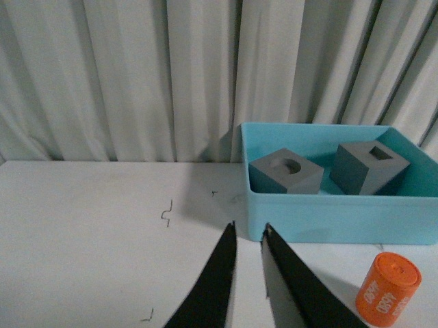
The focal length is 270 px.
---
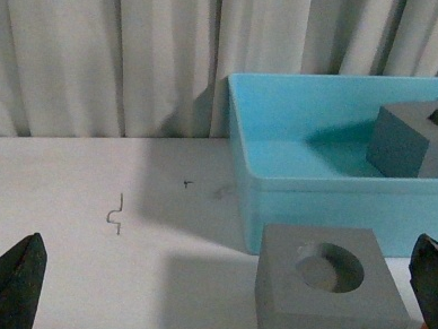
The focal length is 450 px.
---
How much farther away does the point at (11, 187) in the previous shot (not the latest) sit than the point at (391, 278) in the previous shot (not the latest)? 25.3 cm
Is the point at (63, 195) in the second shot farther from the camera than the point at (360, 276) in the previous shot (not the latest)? yes
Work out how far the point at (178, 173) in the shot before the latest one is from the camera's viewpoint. 58.5 cm
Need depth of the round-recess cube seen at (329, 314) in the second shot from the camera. 31.0 cm
